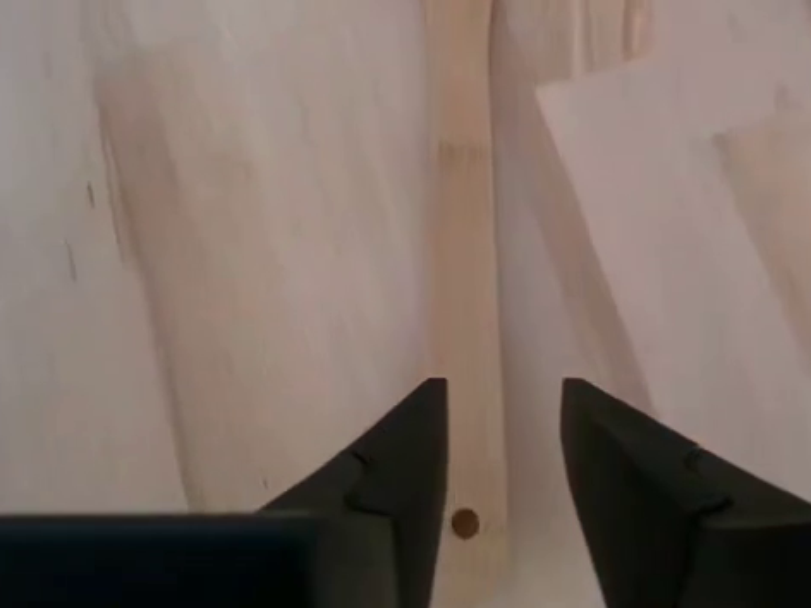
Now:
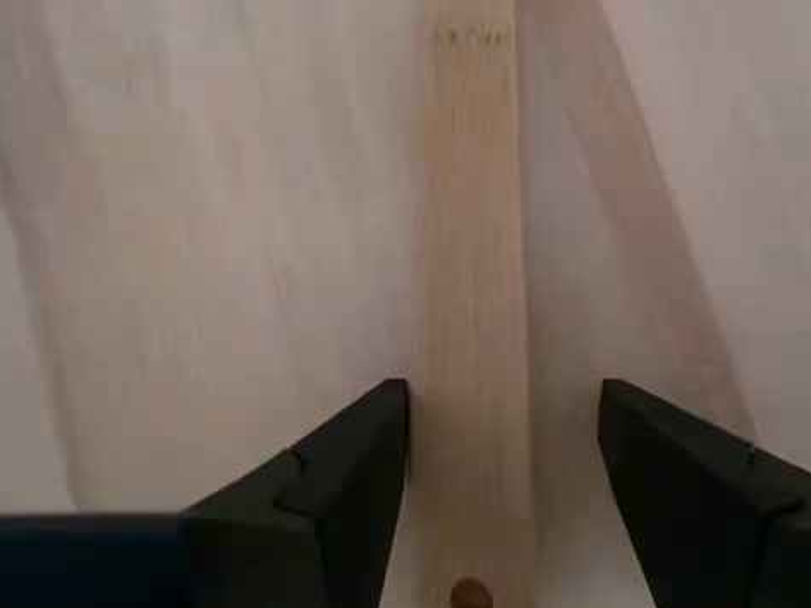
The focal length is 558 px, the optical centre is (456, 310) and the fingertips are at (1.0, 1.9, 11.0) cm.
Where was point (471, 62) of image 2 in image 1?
[463, 170]
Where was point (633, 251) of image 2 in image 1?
[573, 296]
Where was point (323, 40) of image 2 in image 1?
[362, 149]
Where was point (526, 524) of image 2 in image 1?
[501, 467]
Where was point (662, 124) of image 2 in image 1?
[592, 212]
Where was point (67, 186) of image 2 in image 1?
[180, 245]
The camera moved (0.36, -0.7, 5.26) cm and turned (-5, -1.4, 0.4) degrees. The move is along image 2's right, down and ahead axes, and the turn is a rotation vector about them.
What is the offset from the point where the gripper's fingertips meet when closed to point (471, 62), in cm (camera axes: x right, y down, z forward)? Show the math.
Same point in image 1: (463, 170)
Lens distortion: small
Without the rotation = (463, 170) rotated by (5, 1.4, -0.4) degrees = (476, 117)
Disparity in y = 117 − 62 = 55 px
Pixels from centre = 117 − 310 = -193 px
Depth = (focal length × move down − pixels from centre × move ahead) ÷ disparity = (558 × (-0.7) − (-193) × 5.26) ÷ 55 = (-390.6 − (-1015.18)) ÷ 55 = 624.58 ÷ 55 = 11.4 cm
Right of the camera = (x − centre x) × depth ÷ focal length = (471 − 456) × 11.4 ÷ 558 = 0.3 cm
Down from the camera = (y − centre y) × depth ÷ focal length = (62 − 310) × 11.4 ÷ 558 = -5.1 cm
From the fingertips = (right, down, depth) − fingertips = (0.3, -5.1, 11.4) − (1.0, 1.9, 11.0) = (-0.7, -7.0, 0.4) cm
Would the fingertips close on that exact spot? no
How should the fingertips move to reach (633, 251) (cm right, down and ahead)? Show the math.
Same point in image 1: (573, 296)
Lens distortion: small
Without the rotation = (573, 296) rotated by (5, 1.4, -0.4) degrees = (588, 246)
Disparity in x = 588 − 633 = -45 px
Pixels from centre = 588 − 456 = 132 px
Depth = (focal length × move right − pixels from centre × move ahead) ÷ disparity = (558 × 0.36 − 132 × 5.26) ÷ (-45) = (200.88 − 694.32) ÷ (-45) = -493.44 ÷ (-45) = 11.0 cm
Right of the camera = (x − centre x) × depth ÷ focal length = (633 − 456) × 11.0 ÷ 558 = 3.5 cm
Down from the camera = (y − centre y) × depth ÷ focal length = (251 − 310) × 11.0 ÷ 558 = -1.2 cm
From the fingertips = (right, down, depth) − fingertips = (3.5, -1.2, 11.0) − (1.0, 1.9, 11.0) = (2.5, -3.1, 0.0) cm
Would the fingertips close on that exact spot? no
